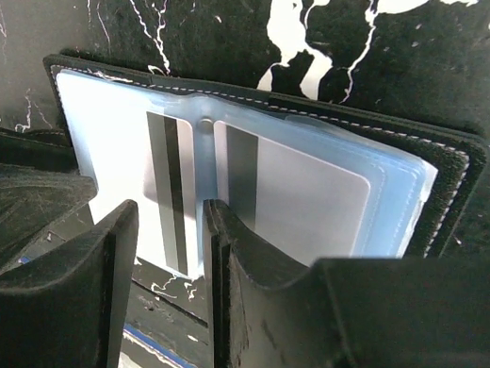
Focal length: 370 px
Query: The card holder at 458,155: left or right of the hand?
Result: For the card holder at 458,155, it's right.
